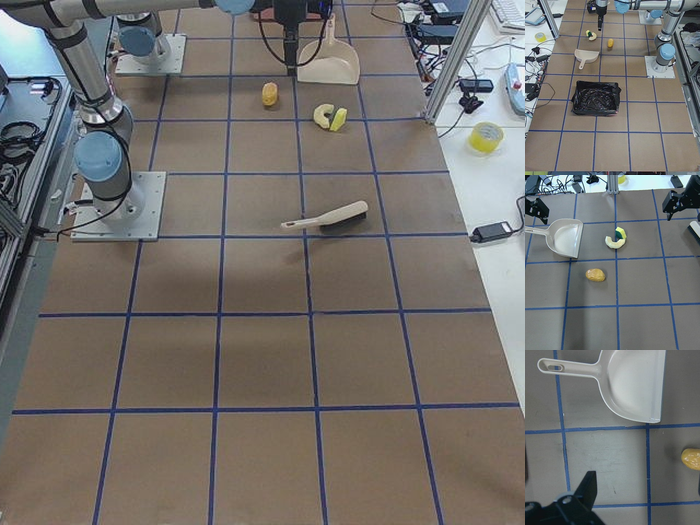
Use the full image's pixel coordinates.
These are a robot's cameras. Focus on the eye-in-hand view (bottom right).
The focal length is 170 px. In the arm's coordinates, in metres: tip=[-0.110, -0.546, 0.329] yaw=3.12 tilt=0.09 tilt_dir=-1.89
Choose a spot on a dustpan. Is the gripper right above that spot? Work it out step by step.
Dustpan: at (632, 383)
Where the gripper would land: (639, 436)
Error right in the image: about -0.015 m
Error up in the image: about 0.147 m
Image right, in the arm's axes = (cos(yaw), sin(yaw)) = (cos(3.12), sin(3.12)) = (-1.000, 0.022)
Image up, in the arm's axes = (-sin(yaw), cos(yaw)) = (-0.022, -1.000)
Move = error right * image right + error up * image up = -0.015 * (-1.000, 0.022) + 0.147 * (-0.022, -1.000) = (0.012, -0.147) m
Goal = tip + move = (-0.110, -0.546) + (0.012, -0.147) = (-0.098, -0.693) m
Length of the move = sqrt(0.012^2 + (-0.147)^2) = 0.147 m
Lined up (within 0.02 m)? 0.147 >= 0.02, so no
